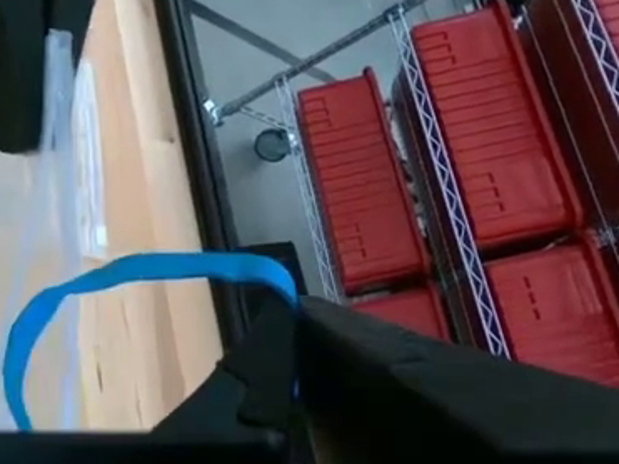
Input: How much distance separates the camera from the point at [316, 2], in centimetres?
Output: The camera is 290.2 cm from the point at [316, 2].
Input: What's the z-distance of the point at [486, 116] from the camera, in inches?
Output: It's 48.0 in away.
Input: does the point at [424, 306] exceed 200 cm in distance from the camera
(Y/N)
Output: N
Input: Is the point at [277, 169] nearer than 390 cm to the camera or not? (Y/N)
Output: Y
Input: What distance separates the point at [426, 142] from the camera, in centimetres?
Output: 122.2 cm or so.
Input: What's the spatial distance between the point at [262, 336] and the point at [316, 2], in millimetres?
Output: About 3078 mm apart.
